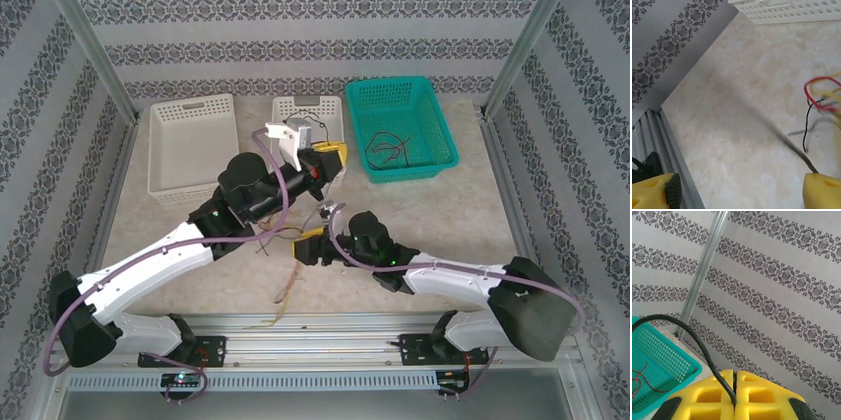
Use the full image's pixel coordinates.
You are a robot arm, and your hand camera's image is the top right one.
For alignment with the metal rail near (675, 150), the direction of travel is left.
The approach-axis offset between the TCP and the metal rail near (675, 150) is 28.7 cm.
